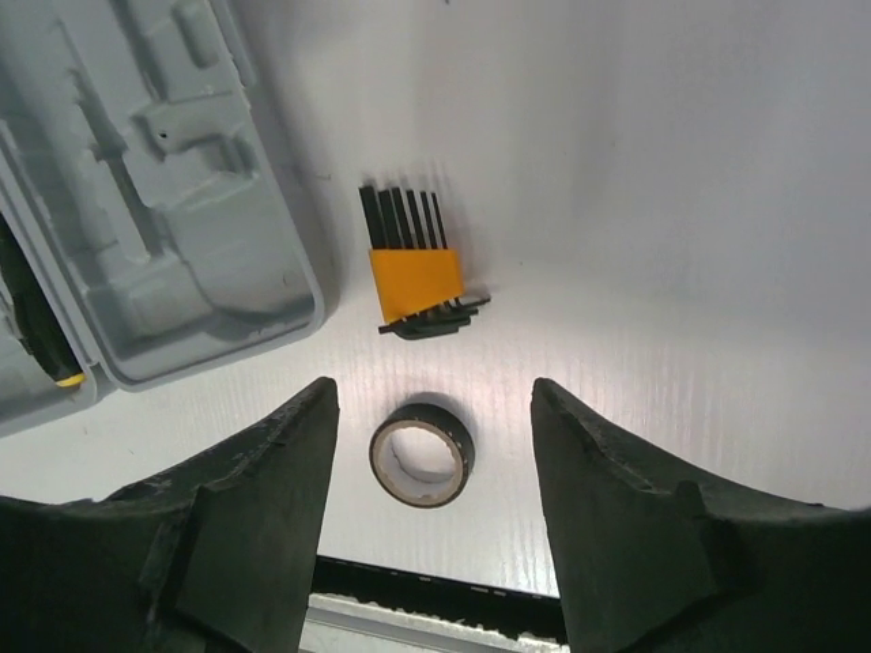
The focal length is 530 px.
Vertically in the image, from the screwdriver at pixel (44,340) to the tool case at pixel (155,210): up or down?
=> up
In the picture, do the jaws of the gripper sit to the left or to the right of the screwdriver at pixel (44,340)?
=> right
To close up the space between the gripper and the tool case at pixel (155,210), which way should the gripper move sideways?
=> left
